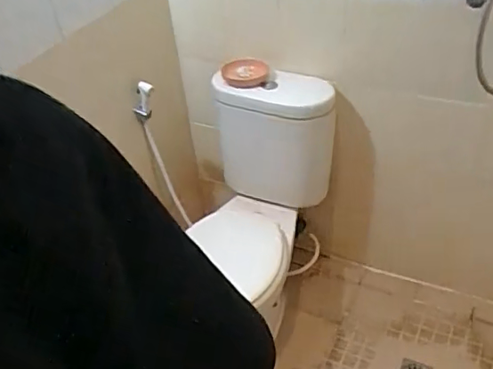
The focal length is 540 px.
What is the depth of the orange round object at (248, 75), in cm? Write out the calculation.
Edge pixels: (221, 73), (270, 73)
Physical size ~ 14.1 cm
Apparent size = 270 - 221 = 49 px
Distance from the camera = focal length * physical size / apparent size = 540 * 14.1 / 49 = 155.4 cm
